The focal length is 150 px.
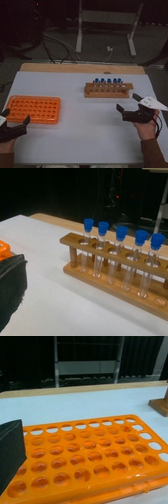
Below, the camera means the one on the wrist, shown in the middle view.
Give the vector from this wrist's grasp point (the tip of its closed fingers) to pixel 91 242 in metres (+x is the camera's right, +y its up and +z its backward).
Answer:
(0.004, 0.023, -0.162)

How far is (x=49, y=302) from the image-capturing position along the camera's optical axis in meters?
0.273

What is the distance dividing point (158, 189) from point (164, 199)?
0.517 meters

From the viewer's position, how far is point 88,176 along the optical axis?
4.730ft

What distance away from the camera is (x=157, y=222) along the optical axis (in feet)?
5.209

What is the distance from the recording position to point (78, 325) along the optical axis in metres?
0.235

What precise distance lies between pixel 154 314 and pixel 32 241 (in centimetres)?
37.0

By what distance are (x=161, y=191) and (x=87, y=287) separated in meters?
2.007

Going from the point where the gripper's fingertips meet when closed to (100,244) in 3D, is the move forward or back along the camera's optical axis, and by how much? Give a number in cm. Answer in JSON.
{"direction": "forward", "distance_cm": 14.8}

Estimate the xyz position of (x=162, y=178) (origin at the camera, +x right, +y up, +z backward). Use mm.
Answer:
(930, 864, -1780)

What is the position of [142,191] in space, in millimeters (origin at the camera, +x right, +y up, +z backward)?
(590, 612, -1528)

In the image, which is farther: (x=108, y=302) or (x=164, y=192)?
(x=164, y=192)

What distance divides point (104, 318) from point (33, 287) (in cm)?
14.9

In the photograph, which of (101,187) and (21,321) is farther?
(101,187)

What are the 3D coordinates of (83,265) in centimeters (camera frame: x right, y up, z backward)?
(-0.1, -2.8, -30.8)

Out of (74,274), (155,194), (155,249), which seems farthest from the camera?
(155,194)

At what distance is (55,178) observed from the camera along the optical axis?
152.9 cm

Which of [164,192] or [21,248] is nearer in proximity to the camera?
[21,248]

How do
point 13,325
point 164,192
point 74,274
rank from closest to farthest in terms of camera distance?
point 13,325 < point 74,274 < point 164,192

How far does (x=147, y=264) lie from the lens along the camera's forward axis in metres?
0.223

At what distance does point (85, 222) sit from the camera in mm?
256

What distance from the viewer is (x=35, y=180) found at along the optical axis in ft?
4.905

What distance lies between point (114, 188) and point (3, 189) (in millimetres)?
1360

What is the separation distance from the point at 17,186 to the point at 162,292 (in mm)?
1436

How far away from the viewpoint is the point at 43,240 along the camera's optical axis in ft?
1.522

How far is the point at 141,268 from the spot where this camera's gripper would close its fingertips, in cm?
13.1

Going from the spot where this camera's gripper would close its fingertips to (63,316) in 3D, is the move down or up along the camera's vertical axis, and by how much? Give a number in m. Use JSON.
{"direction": "down", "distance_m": 0.099}
